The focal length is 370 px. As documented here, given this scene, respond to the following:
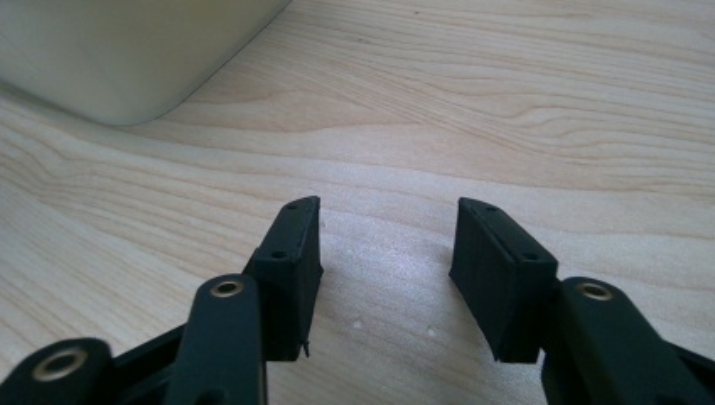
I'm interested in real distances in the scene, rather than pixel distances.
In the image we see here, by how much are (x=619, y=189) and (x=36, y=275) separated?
19.3cm

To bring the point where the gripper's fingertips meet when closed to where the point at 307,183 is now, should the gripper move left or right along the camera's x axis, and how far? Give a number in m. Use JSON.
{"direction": "left", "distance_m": 0.026}

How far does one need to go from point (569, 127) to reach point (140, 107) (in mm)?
167

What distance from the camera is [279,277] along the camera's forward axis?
0.068m

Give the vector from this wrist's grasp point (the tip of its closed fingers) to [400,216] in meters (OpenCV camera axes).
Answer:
(0.006, -0.002, 0.009)

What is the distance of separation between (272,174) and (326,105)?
0.039 metres

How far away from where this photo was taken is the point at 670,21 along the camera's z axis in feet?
0.548

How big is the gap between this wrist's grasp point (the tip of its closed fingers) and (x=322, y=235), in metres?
0.021

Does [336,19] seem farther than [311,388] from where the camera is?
Yes

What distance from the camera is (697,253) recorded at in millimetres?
109

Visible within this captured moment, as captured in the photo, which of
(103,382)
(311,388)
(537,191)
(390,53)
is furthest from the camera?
(390,53)

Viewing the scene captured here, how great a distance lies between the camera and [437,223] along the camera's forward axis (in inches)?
4.68

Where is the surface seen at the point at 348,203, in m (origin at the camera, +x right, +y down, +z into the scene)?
(-0.003, 0.000, 0.125)

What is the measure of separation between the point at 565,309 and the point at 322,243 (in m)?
0.072

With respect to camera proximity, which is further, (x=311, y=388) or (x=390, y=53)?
(x=390, y=53)

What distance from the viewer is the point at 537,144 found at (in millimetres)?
134

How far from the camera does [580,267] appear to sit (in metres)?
0.108

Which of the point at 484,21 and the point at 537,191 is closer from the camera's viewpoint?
the point at 537,191

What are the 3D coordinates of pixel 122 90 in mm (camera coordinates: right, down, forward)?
(-89, -42, 138)

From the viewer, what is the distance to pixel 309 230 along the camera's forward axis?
0.267 feet

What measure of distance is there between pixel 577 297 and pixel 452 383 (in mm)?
46

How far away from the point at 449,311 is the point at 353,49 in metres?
0.124

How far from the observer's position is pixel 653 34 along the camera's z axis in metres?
0.163

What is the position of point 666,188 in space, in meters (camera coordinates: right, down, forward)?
(0.103, -0.005, 0.121)

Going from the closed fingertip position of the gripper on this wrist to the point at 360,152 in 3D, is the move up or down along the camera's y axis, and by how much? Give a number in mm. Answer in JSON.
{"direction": "up", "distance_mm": 25}

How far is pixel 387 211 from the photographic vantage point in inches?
4.81

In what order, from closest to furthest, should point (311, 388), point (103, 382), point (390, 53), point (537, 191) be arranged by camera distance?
point (103, 382)
point (311, 388)
point (537, 191)
point (390, 53)
